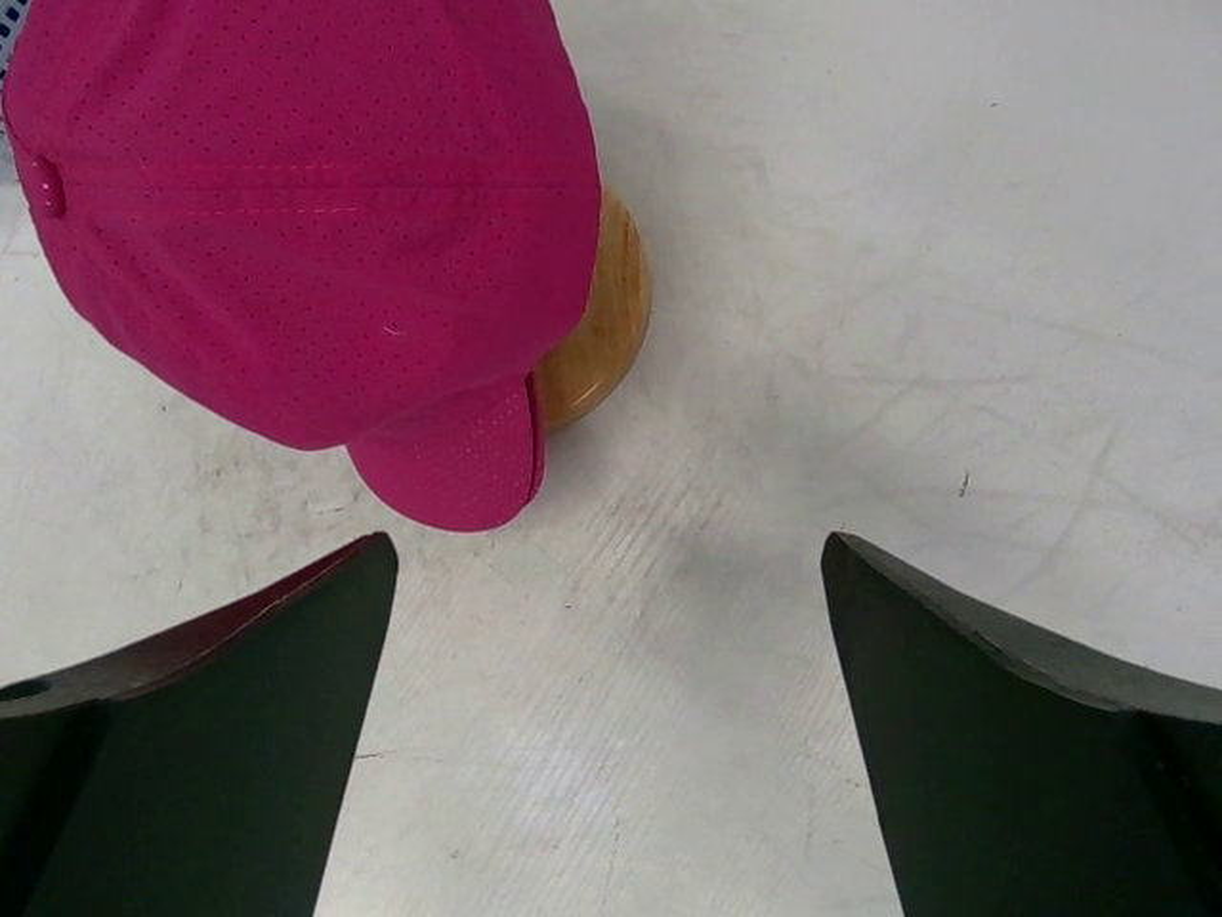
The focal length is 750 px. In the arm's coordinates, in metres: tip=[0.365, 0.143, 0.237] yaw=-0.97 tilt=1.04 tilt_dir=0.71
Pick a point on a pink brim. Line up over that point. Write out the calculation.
Pink brim: at (461, 467)
Spot straight below the gripper: (691, 570)
Offset right in the image ≈ -0.088 m
Offset up in the image ≈ 0.041 m
Image right, in the arm's axes = (cos(yaw), sin(yaw)) = (cos(-0.97), sin(-0.97)) = (0.565, -0.825)
Image up, in the arm's axes = (-sin(yaw), cos(yaw)) = (0.825, 0.565)
Move = offset right × image right + offset up × image up = -0.088 × (0.565, -0.825) + 0.041 × (0.825, 0.565) = (-0.016, 0.096) m
Target = tip + move = (0.365, 0.143) + (-0.016, 0.096) = (0.349, 0.239) m
Length of the move = √((-0.016)² + 0.096²) = 0.097 m
Lined up before moving (within 0.02 m)? 0.097 ≥ 0.02, so no
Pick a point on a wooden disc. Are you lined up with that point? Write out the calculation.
Wooden disc: at (592, 362)
Spot straight below the gripper: (691, 570)
Offset right in the image ≈ -0.046 m
Offset up in the image ≈ 0.102 m
Image right, in the arm's axes = (cos(yaw), sin(yaw)) = (cos(-0.97), sin(-0.97)) = (0.565, -0.825)
Image up, in the arm's axes = (-sin(yaw), cos(yaw)) = (0.825, 0.565)
Move = offset right × image right + offset up × image up = -0.046 × (0.565, -0.825) + 0.102 × (0.825, 0.565) = (0.058, 0.096) m
Target = tip + move = (0.365, 0.143) + (0.058, 0.096) = (0.423, 0.239) m
Length of the move = √(0.058² + 0.096²) = 0.112 m
Lined up (within 0.02 m)? 0.112 ≥ 0.02, so no
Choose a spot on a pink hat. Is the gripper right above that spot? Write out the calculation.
Pink hat: at (319, 211)
Spot straight below the gripper: (691, 570)
Offset right in the image ≈ -0.071 m
Offset up in the image ≈ 0.082 m
Image right, in the arm's axes = (cos(yaw), sin(yaw)) = (cos(-0.97), sin(-0.97)) = (0.565, -0.825)
Image up, in the arm's axes = (-sin(yaw), cos(yaw)) = (0.825, 0.565)
Move = offset right × image right + offset up × image up = -0.071 × (0.565, -0.825) + 0.082 × (0.825, 0.565) = (0.028, 0.105) m
Target = tip + move = (0.365, 0.143) + (0.028, 0.105) = (0.393, 0.248) m
Length of the move = √(0.028² + 0.105²) = 0.109 m
Lined up (within 0.02 m)? 0.109 ≥ 0.02, so no
